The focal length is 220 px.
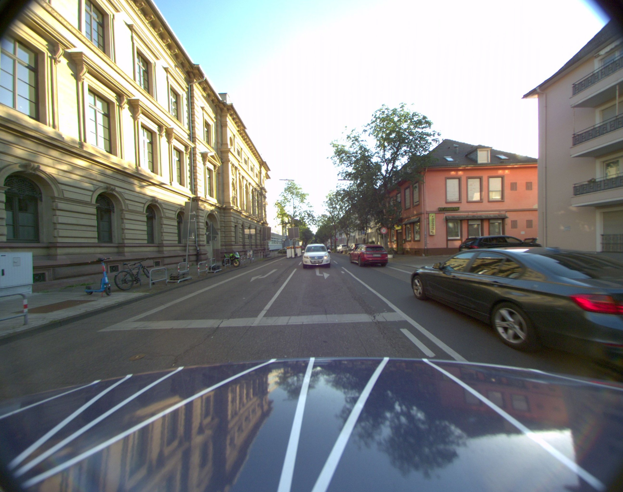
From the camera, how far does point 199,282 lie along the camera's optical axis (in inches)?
416

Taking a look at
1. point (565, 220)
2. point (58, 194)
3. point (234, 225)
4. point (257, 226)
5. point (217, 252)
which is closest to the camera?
point (58, 194)

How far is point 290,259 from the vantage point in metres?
26.6

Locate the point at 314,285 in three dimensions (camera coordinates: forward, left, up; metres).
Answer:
(9.04, -0.09, -1.53)

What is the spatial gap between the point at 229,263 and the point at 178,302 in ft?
32.8

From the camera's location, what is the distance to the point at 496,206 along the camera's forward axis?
20.7 m

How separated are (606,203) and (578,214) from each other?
2454mm

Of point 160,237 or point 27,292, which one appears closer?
point 27,292

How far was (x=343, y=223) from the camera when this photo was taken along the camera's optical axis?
1515 inches

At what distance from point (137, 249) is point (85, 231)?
2910mm

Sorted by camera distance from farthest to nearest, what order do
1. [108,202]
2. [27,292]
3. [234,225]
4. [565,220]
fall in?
[234,225], [565,220], [108,202], [27,292]

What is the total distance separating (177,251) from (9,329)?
11.9m

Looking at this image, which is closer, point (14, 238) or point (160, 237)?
point (14, 238)

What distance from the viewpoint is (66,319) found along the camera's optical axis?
534 centimetres

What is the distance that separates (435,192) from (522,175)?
27.2 feet

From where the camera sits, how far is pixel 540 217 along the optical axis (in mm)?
14575

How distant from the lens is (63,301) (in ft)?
23.0

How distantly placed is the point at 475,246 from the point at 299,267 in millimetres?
11650

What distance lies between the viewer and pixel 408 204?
23.9 m

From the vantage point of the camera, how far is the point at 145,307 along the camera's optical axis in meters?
6.61

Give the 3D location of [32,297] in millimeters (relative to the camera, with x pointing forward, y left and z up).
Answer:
(7504, 9616, -1677)

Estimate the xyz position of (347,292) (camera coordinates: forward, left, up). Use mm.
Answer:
(7635, -1228, -1534)

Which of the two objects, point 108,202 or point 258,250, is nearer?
point 108,202
